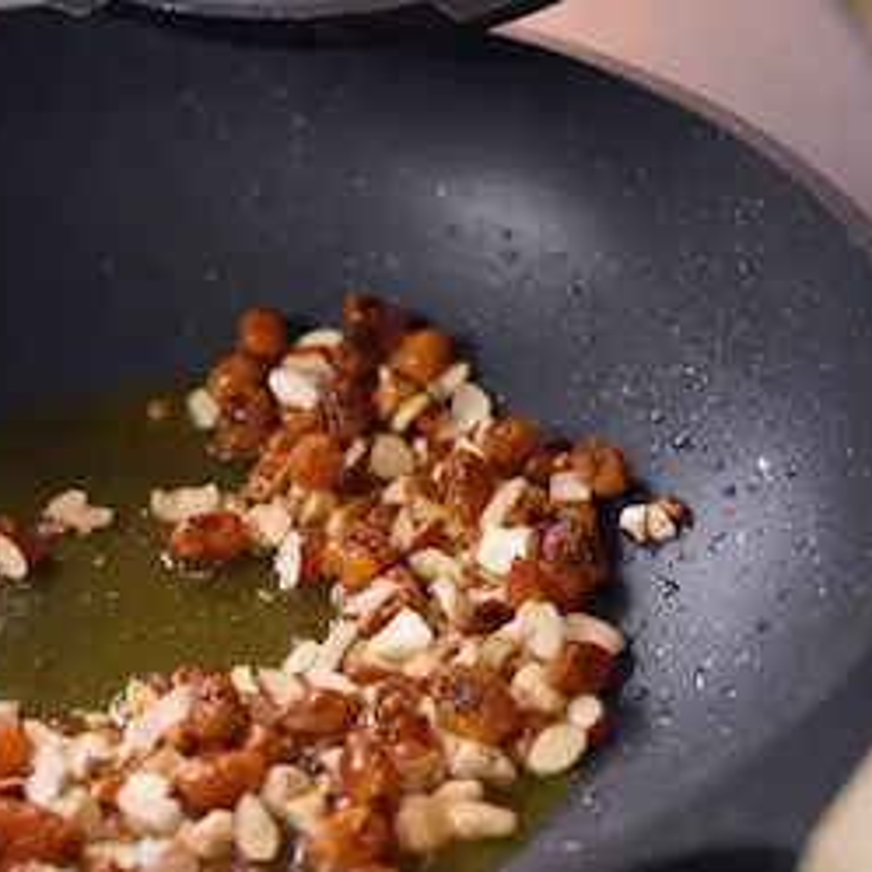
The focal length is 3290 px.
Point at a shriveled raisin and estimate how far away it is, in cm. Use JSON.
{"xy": [218, 779], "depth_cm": 56.4}
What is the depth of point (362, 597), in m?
0.605
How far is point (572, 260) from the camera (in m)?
0.633
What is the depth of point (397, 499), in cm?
62.7
